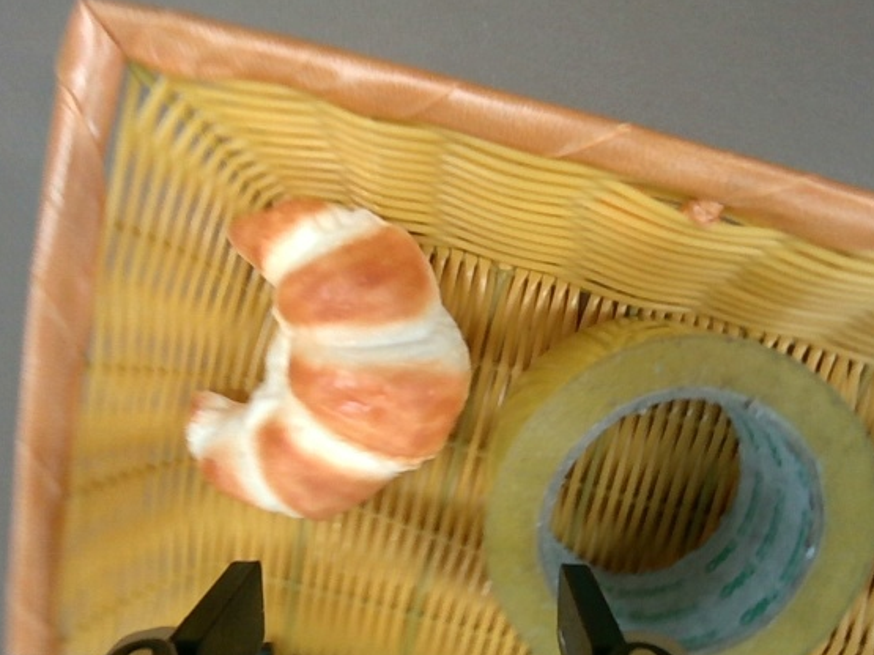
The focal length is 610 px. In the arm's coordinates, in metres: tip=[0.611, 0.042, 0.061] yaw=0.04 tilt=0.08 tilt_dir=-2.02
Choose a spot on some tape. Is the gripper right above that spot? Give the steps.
Tape: pixel (769, 584)
Spot straight below the gripper: (425, 521)
Offset right in the picture ≈ 0.108 m
Offset up in the picture ≈ -0.006 m
Picture right, in the arm's axes = (cos(yaw), sin(yaw)) = (cos(0.04), sin(0.04)) = (0.999, 0.040)
Picture up, in the arm's axes = (-sin(yaw), cos(yaw)) = (-0.040, 0.999)
Move = offset right × picture right + offset up × picture up = 0.108 × (0.999, 0.040) + (-0.006) × (-0.040, 0.999) = (0.108, -0.002) m
Goal = tip + move = (0.611, 0.042) + (0.108, -0.002) = (0.719, 0.040) m
Distance to move = √(0.108² + (-0.002)²) = 0.108 m
Lined up (within 0.02 m)? 0.108 ≥ 0.02, so no
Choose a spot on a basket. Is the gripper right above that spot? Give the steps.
Basket: pixel (559, 221)
Spot straight below the gripper: (425, 521)
Offset right in the picture ≈ 0.044 m
Offset up in the picture ≈ 0.104 m
Picture right, in the arm's axes = (cos(yaw), sin(yaw)) = (cos(0.04), sin(0.04)) = (0.999, 0.040)
Picture up, in the arm's axes = (-sin(yaw), cos(yaw)) = (-0.040, 0.999)
Move = offset right × picture right + offset up × picture up = 0.044 × (0.999, 0.040) + 0.104 × (-0.040, 0.999) = (0.040, 0.106) m
Goal = tip + move = (0.611, 0.042) + (0.040, 0.106) = (0.651, 0.148) m
Distance to move = √(0.040² + 0.106²) = 0.113 m
Lined up (within 0.02 m)? 0.113 ≥ 0.02, so no
